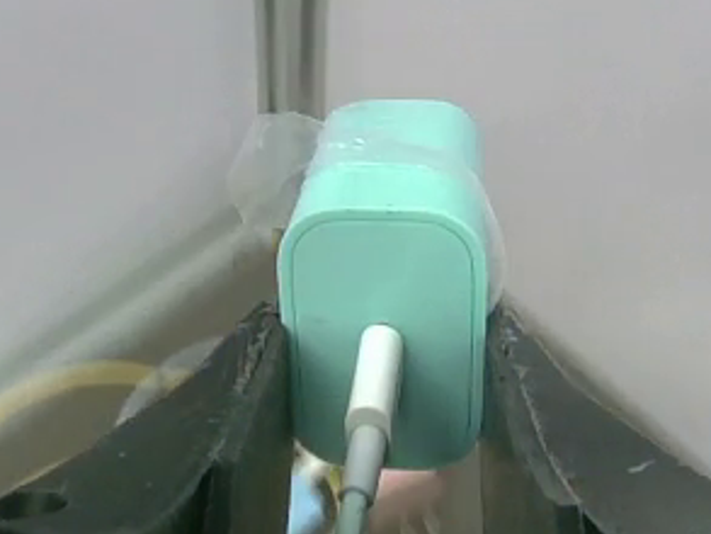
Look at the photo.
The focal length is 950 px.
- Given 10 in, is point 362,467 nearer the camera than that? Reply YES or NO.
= YES
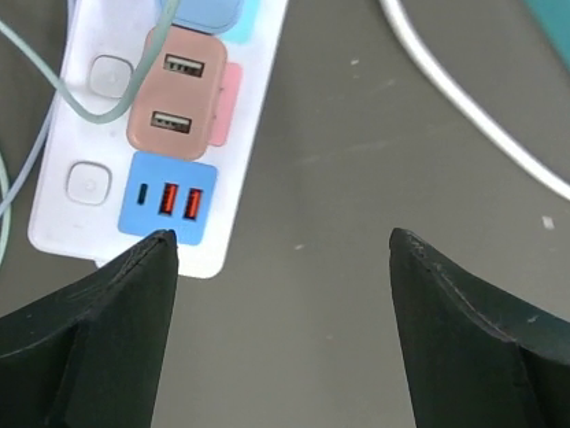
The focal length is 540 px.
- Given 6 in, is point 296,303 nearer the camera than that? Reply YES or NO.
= NO
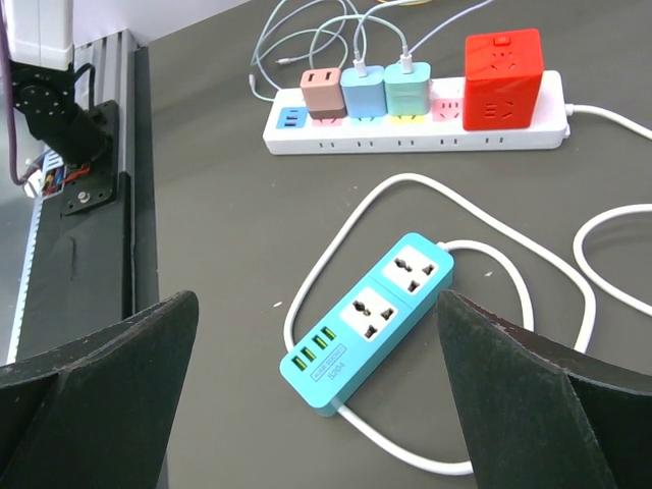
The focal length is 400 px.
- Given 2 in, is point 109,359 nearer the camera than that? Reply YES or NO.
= NO
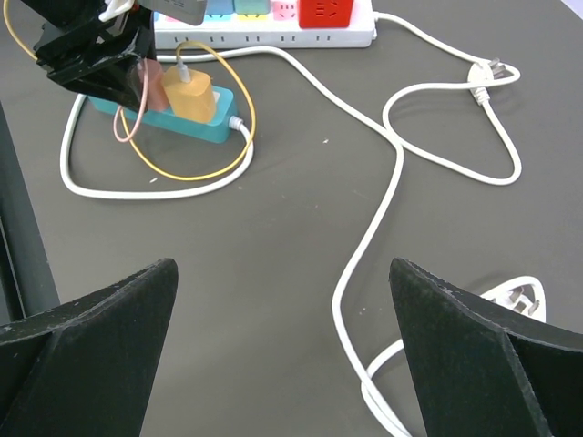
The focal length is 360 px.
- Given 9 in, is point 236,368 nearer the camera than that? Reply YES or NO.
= NO
